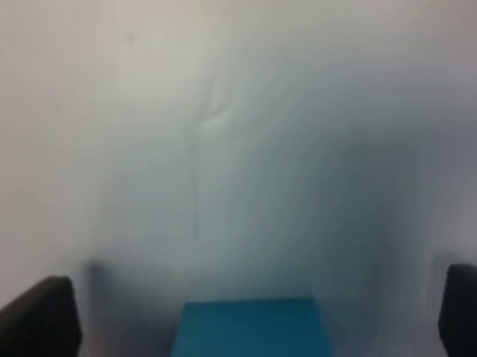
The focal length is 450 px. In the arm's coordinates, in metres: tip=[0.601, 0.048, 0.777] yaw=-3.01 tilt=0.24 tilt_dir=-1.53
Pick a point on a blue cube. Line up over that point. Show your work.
Blue cube: at (252, 327)
Where the gripper would land: (245, 271)
Offset right in the image ≈ 0.001 m
Offset up in the image ≈ -0.010 m
Image right, in the arm's axes = (cos(yaw), sin(yaw)) = (cos(-3.01), sin(-3.01)) = (-0.991, -0.131)
Image up, in the arm's axes = (-sin(yaw), cos(yaw)) = (0.131, -0.991)
Move = offset right × image right + offset up × image up = 0.001 × (-0.991, -0.131) + (-0.010) × (0.131, -0.991) = (-0.002, 0.010) m
Goal = tip + move = (0.601, 0.048) + (-0.002, 0.010) = (0.599, 0.058) m
Length of the move = √((-0.002)² + 0.010²) = 0.010 m
Lined up before the move (within 0.02 m)? 0.010 < 0.02, so yes
